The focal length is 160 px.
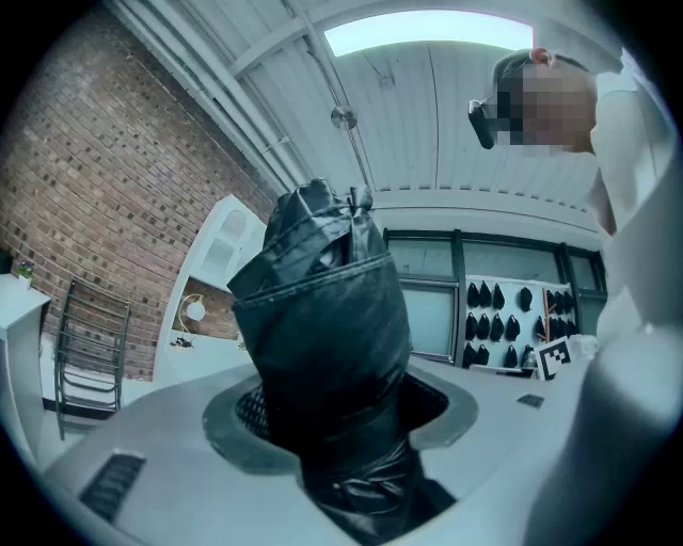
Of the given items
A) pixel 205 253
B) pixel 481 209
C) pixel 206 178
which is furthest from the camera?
pixel 481 209

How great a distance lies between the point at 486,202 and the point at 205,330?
3246 mm

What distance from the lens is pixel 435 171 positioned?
1486 millimetres

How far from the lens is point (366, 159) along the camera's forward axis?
160.6cm

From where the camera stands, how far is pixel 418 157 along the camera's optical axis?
1.406 metres

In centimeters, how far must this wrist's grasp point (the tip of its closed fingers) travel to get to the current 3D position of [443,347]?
184.3

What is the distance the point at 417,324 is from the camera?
1634 mm

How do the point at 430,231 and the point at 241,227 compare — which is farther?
the point at 430,231

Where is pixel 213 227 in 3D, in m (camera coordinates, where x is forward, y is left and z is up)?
(0.948, 0.918, 0.327)

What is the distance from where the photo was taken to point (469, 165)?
4.180 feet

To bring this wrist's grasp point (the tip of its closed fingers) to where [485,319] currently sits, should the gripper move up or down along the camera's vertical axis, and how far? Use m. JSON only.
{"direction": "down", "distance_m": 0.436}

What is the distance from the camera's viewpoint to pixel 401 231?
213.7 cm

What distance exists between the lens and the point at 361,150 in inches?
60.02

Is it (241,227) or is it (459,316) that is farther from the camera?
(459,316)

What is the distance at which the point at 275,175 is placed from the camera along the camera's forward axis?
1.582 m

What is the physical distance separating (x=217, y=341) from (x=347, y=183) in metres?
2.345

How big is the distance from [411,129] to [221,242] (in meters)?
1.944

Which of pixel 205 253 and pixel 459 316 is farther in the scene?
pixel 459 316

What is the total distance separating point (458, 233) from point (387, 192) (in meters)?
1.049

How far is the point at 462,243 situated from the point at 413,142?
128.4cm

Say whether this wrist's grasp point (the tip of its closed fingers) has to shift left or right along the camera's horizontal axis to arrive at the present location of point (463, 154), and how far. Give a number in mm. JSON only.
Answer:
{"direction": "right", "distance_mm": 1232}

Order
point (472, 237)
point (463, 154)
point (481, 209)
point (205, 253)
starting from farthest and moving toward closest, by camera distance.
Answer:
point (472, 237), point (481, 209), point (463, 154), point (205, 253)

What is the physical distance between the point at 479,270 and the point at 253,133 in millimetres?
2852

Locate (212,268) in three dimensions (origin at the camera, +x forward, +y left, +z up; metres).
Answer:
(1.001, 0.957, 0.038)

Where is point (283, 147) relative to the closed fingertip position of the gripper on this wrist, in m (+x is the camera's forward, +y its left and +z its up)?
(1.163, 0.581, 1.273)

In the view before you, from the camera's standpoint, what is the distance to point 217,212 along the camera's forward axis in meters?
1.017

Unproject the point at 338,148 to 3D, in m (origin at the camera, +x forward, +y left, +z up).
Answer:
(1.561, 0.043, 1.420)
